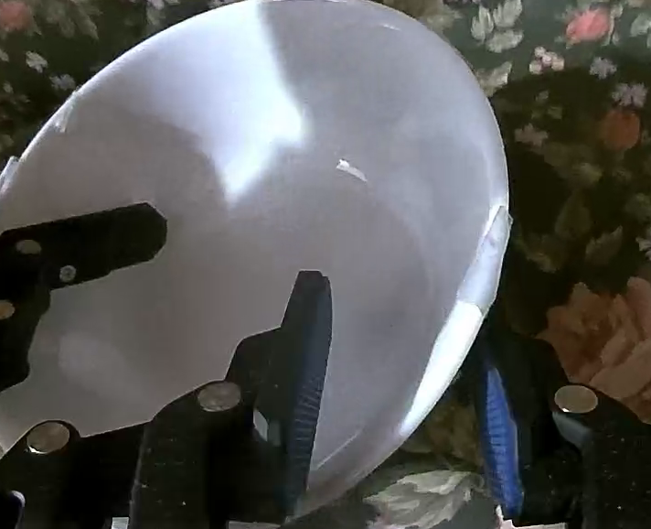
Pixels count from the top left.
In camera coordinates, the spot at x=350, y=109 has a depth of 152 mm.
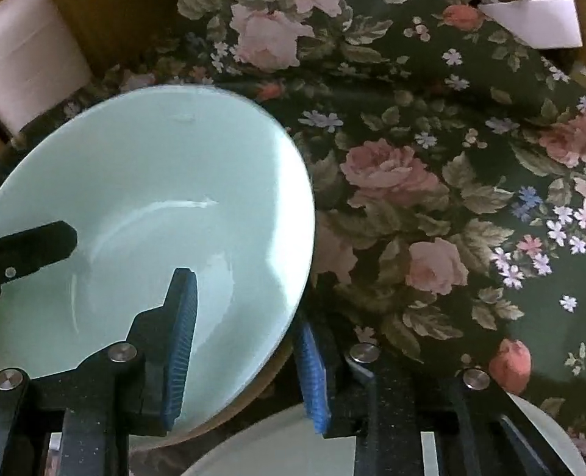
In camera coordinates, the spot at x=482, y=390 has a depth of 71 mm.
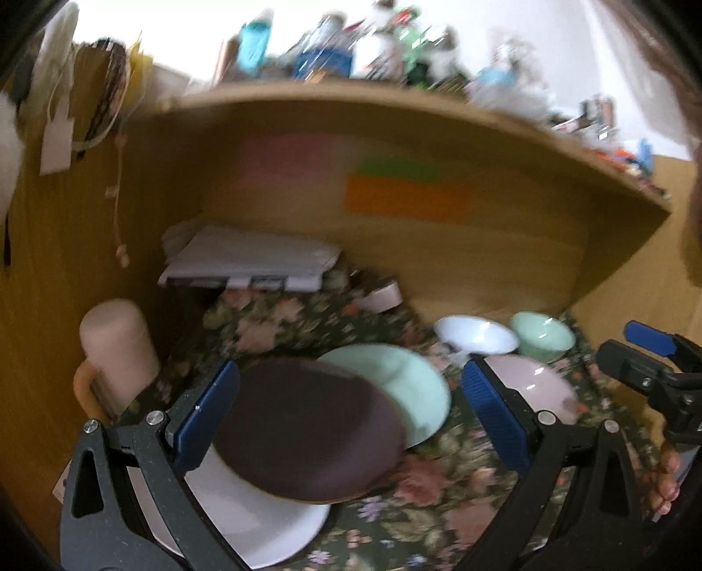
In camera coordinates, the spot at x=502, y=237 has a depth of 426 mm.
